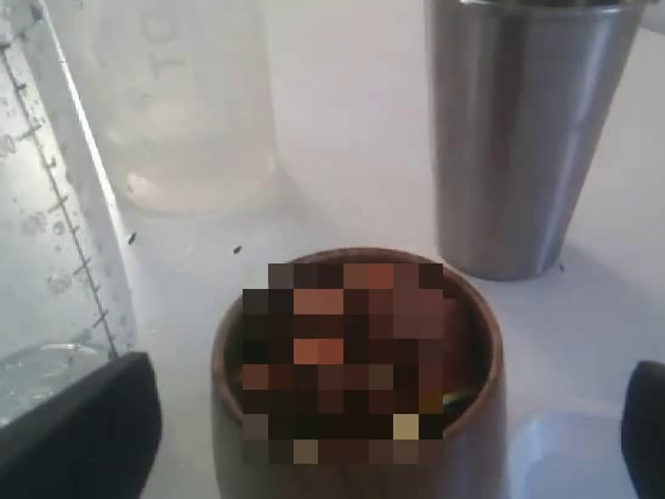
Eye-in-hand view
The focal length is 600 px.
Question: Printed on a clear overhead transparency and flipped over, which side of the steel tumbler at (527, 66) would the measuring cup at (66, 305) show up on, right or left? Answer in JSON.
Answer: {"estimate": "right"}

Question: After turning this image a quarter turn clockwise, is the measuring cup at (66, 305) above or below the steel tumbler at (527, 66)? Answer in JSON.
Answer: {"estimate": "above"}

